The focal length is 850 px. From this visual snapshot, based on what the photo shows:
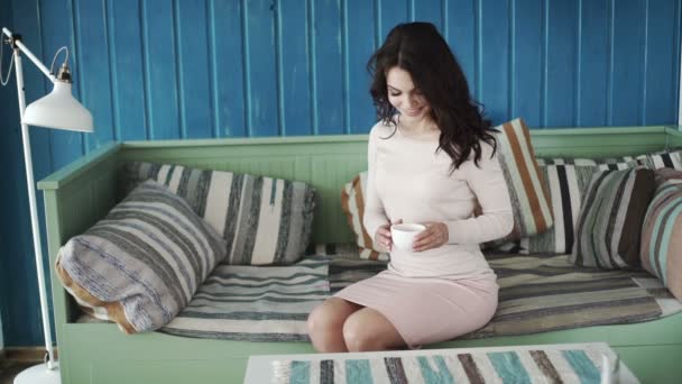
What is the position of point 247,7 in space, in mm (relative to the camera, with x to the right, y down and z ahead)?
(-328, -647, 2973)

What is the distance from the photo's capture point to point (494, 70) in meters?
3.05

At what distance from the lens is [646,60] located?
3.07m

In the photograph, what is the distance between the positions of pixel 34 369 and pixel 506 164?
66.7 inches

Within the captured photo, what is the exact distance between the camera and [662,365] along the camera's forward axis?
7.84ft

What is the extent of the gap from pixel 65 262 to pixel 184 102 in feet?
3.14

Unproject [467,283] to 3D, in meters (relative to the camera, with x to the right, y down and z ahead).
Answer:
(0.33, 0.24, 2.24)

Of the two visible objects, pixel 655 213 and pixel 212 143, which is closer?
pixel 655 213

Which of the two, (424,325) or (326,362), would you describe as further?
(424,325)

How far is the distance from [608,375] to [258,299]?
3.95 feet

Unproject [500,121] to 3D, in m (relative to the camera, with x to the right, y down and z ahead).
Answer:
(0.58, -0.26, 3.08)

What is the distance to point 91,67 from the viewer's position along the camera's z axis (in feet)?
9.83

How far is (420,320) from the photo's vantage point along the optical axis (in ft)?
6.97

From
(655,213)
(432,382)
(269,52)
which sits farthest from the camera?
(269,52)

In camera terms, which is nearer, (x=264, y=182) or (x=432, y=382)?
(x=432, y=382)

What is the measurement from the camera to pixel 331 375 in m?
1.73

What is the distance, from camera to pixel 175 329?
233 cm

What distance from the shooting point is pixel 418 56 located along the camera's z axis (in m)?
2.10

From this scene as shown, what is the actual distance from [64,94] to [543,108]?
1.67 metres

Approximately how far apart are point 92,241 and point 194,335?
37 cm

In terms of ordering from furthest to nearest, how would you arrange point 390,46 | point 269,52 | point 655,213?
point 269,52 → point 655,213 → point 390,46

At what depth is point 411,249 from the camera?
6.56 ft

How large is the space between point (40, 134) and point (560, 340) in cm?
193
